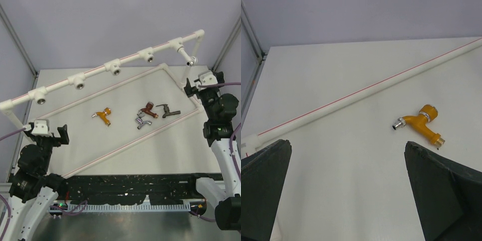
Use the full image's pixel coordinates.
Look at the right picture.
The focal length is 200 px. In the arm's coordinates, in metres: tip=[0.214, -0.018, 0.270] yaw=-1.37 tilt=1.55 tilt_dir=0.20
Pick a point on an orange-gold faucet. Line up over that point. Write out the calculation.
Orange-gold faucet: at (420, 123)
Spot straight below the gripper: (353, 220)
Gap right in the picture ≈ 0.156 m
Gap up in the picture ≈ 0.196 m
Picture right, in the arm's axes = (cos(yaw), sin(yaw)) = (cos(-1.37), sin(-1.37)) = (0.199, -0.980)
Picture up, in the arm's axes = (-sin(yaw), cos(yaw)) = (0.980, 0.199)
Move = gap right · picture right + gap up · picture up = 0.156 · (0.199, -0.980) + 0.196 · (0.980, 0.199) = (0.223, -0.114) m
New position = tip + move = (0.214, -0.018) + (0.223, -0.114) = (0.437, -0.132) m
Length of the move = √(0.223² + (-0.114)²) = 0.250 m
Lined up already (within 0.02 m)? 0.250 ≥ 0.02, so no
